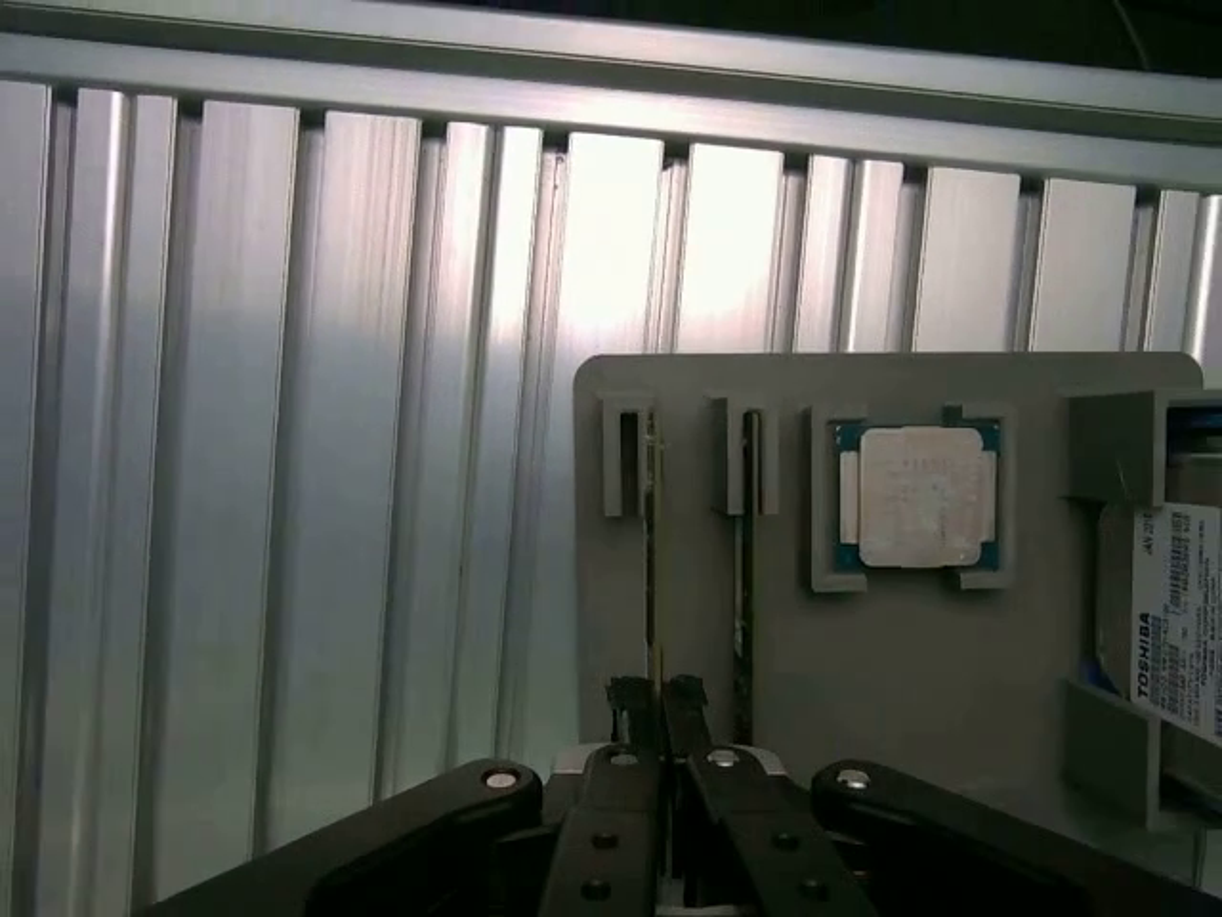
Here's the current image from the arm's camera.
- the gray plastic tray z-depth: 24.6 cm
